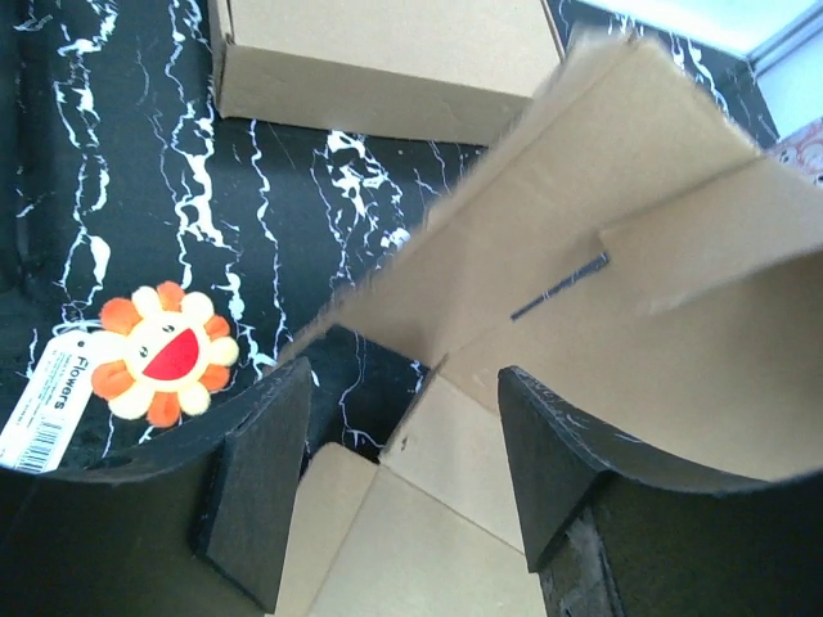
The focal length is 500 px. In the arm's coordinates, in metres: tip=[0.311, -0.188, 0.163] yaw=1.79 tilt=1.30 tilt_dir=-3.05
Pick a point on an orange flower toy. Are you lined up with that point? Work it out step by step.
Orange flower toy: at (167, 350)
Where the gripper would land if lowered vertically: (295, 445)
Error right in the picture: about -0.072 m
Error up in the picture: about 0.037 m
Picture right, in the arm's axes = (cos(yaw), sin(yaw)) = (cos(1.79), sin(1.79)) = (-0.217, 0.976)
Picture up, in the arm's axes = (-sin(yaw), cos(yaw)) = (-0.976, -0.217)
Move = error right * picture right + error up * picture up = -0.072 * (-0.217, 0.976) + 0.037 * (-0.976, -0.217) = (-0.020, -0.078) m
Target = tip + move = (0.311, -0.188) + (-0.020, -0.078) = (0.291, -0.266) m
Length of the move = sqrt((-0.020)^2 + (-0.078)^2) = 0.081 m
Lined up (within 0.02 m)? 0.081 >= 0.02, so no
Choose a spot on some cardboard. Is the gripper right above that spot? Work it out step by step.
Cardboard: at (444, 71)
Where the gripper would land if lowered vertically: (295, 445)
Error right in the picture: about 0.060 m
Error up in the picture: about 0.241 m
Picture right, in the arm's axes = (cos(yaw), sin(yaw)) = (cos(1.79), sin(1.79)) = (-0.217, 0.976)
Picture up, in the arm's axes = (-sin(yaw), cos(yaw)) = (-0.976, -0.217)
Move = error right * picture right + error up * picture up = 0.060 * (-0.217, 0.976) + 0.241 * (-0.976, -0.217) = (-0.248, 0.006) m
Target = tip + move = (0.311, -0.188) + (-0.248, 0.006) = (0.063, -0.182) m
Length of the move = sqrt((-0.248)^2 + 0.006^2) = 0.248 m
Lined up (within 0.02 m)? 0.248 >= 0.02, so no
